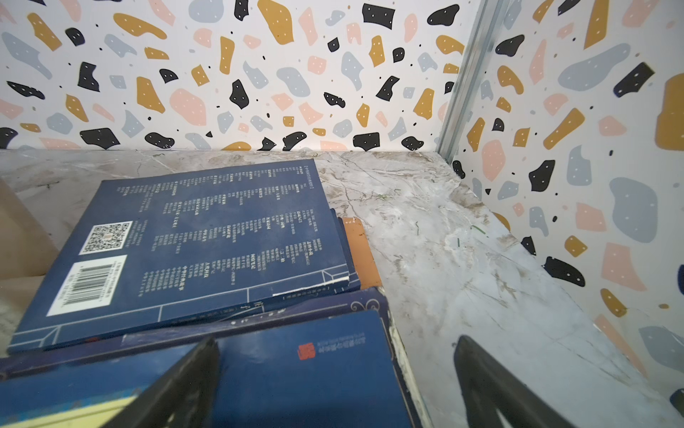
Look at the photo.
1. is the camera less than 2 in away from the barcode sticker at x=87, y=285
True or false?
false
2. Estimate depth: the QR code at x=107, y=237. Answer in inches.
The QR code at x=107, y=237 lies at roughly 6.7 in from the camera.
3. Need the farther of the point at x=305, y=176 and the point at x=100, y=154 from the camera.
As for the point at x=305, y=176 and the point at x=100, y=154, the farther away is the point at x=100, y=154.
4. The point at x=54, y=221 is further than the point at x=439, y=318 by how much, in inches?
Seen from the camera, the point at x=54, y=221 lies further off than the point at x=439, y=318 by about 2.5 in.
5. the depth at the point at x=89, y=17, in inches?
From the lens, the point at x=89, y=17 is about 13.5 in away.
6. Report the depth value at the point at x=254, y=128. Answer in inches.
In this image, the depth of the point at x=254, y=128 is roughly 18.0 in.
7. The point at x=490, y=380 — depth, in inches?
The camera is separated from the point at x=490, y=380 by 2.9 in.
